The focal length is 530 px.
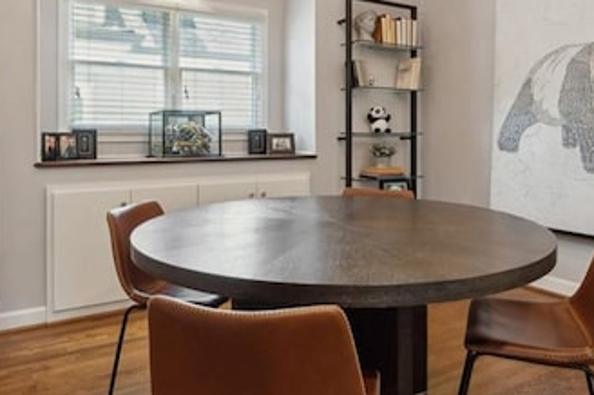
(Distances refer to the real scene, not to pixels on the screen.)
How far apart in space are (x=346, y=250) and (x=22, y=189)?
2278 millimetres

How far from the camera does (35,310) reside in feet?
10.3

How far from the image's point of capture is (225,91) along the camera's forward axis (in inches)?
171

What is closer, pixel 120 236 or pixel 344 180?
pixel 120 236

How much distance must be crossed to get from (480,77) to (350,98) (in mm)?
1034

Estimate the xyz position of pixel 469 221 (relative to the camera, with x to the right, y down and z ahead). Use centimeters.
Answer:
(63, 8, 197)

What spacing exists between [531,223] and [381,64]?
276 cm

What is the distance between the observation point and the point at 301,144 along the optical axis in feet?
14.1

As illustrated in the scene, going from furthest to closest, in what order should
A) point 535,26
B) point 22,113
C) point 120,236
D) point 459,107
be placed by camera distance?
point 459,107 > point 535,26 > point 22,113 > point 120,236

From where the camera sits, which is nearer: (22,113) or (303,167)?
(22,113)

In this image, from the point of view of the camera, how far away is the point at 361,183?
4.45m

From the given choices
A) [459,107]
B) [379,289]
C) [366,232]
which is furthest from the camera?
[459,107]

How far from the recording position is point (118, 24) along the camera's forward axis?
3.86 m

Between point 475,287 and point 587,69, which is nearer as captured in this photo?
point 475,287

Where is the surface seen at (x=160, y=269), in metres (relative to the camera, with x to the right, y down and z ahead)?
(-0.35, 0.18, 1.41)

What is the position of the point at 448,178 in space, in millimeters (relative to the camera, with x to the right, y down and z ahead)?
(1264, -174, 4464)

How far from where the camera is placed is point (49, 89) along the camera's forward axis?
12.0ft

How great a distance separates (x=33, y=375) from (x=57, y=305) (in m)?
0.68

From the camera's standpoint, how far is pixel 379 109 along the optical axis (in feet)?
14.5

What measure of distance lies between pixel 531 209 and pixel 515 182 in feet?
0.72

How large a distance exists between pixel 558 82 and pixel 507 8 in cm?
71

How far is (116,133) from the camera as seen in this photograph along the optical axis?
392cm

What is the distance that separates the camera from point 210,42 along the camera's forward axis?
4239 mm
